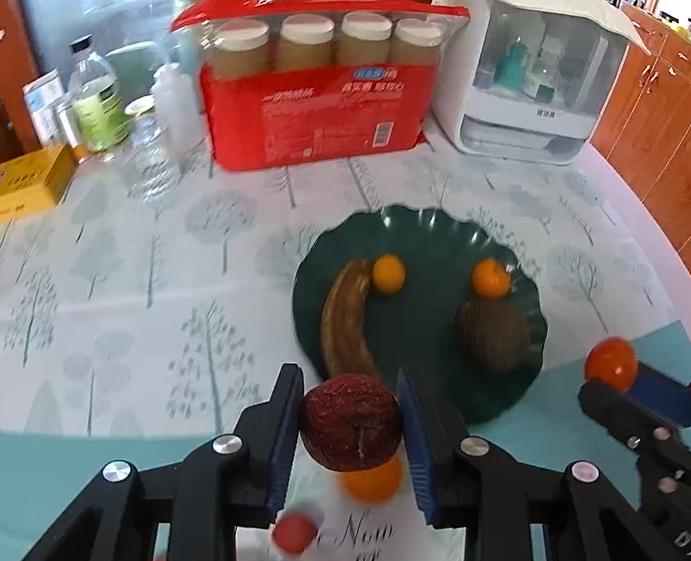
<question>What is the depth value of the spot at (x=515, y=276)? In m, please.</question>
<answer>Maybe 0.354 m.</answer>
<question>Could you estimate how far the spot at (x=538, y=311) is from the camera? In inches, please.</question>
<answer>Looks like 13.0 in.</answer>
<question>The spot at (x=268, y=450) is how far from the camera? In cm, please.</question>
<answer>7.4 cm from the camera.</answer>
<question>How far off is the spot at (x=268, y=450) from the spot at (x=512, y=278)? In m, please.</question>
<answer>Around 0.339 m.</answer>
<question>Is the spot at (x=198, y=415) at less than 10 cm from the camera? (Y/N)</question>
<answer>N</answer>
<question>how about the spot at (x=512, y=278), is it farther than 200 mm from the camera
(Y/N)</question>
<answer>Y</answer>
